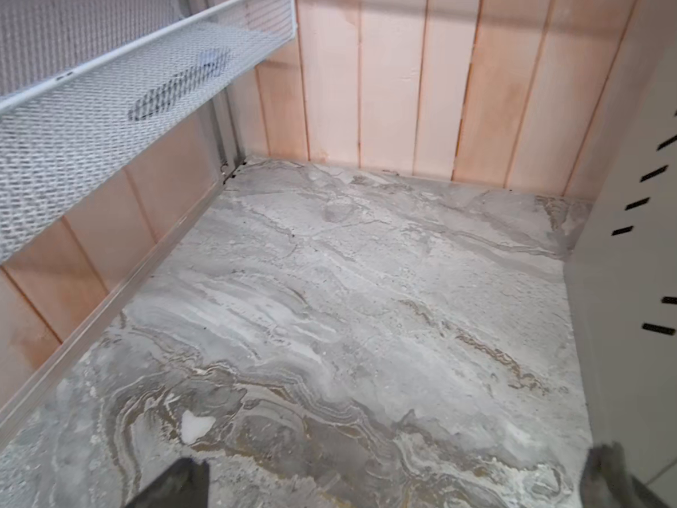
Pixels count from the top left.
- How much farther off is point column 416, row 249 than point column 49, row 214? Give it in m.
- 0.174 metres farther.
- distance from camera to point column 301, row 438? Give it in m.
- Estimated at 0.240 metres.
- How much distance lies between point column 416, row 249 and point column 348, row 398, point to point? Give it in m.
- About 0.152 metres apart.
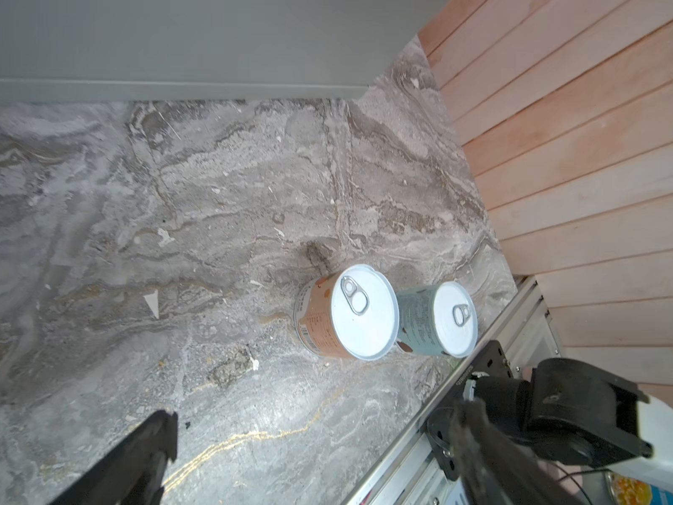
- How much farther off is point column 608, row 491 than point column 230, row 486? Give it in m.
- 0.352 metres farther.
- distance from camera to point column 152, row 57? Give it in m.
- Estimated at 0.197 metres.
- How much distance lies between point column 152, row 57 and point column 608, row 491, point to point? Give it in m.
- About 0.903 metres apart.
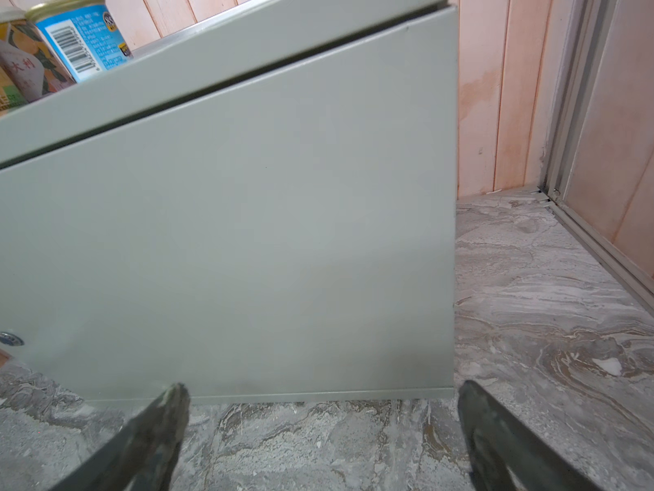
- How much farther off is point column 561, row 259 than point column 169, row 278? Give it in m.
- 0.172 metres farther.
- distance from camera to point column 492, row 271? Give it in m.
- Estimated at 0.411 metres.
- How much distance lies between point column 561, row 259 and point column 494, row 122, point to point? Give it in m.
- About 0.246 metres apart.
